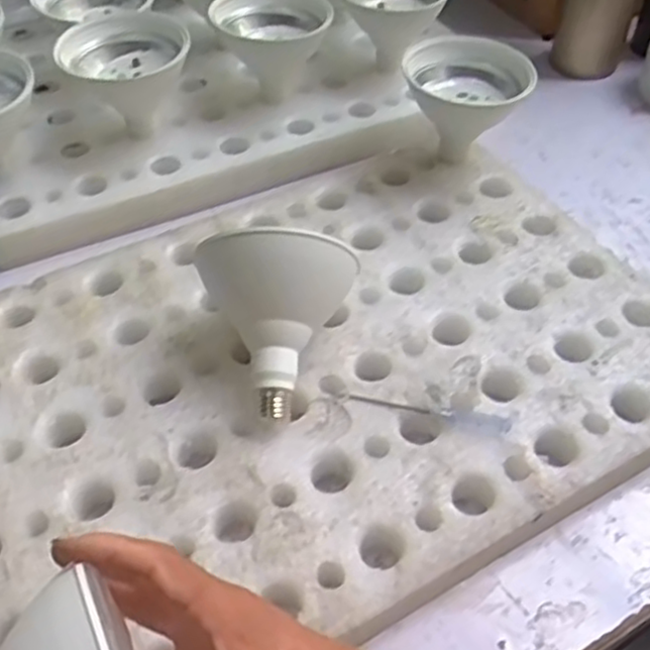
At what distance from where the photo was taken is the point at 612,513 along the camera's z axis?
19.41 inches

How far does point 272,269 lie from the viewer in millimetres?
484

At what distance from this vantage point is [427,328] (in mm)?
564

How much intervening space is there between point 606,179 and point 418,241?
0.274 m

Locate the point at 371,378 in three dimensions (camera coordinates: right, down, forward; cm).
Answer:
(3.6, 4.0, 53.6)

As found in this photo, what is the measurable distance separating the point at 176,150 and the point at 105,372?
280mm

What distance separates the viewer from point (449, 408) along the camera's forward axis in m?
0.509

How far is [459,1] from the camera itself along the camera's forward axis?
3.660 feet

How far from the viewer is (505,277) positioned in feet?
1.987

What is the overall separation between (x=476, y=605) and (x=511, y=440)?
0.365 feet

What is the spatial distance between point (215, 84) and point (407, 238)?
31.7cm

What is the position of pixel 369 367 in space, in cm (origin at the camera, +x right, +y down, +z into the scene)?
(3.4, 3.2, 53.8)

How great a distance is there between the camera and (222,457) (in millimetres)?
486

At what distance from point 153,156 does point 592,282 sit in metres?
0.429

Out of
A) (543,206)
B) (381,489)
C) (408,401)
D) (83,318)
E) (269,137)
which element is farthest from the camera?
(269,137)

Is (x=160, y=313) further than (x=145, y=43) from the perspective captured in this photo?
No

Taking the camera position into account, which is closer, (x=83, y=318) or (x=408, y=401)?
(x=408, y=401)

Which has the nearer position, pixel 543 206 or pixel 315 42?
pixel 543 206

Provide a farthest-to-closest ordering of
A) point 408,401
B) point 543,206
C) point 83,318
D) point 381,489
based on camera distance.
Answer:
point 543,206
point 83,318
point 408,401
point 381,489

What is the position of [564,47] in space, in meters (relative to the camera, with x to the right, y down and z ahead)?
(0.304, -0.349, 0.910)

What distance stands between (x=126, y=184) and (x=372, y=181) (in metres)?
0.233

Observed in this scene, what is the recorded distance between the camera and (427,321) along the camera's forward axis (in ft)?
1.865

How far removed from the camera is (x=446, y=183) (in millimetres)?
694
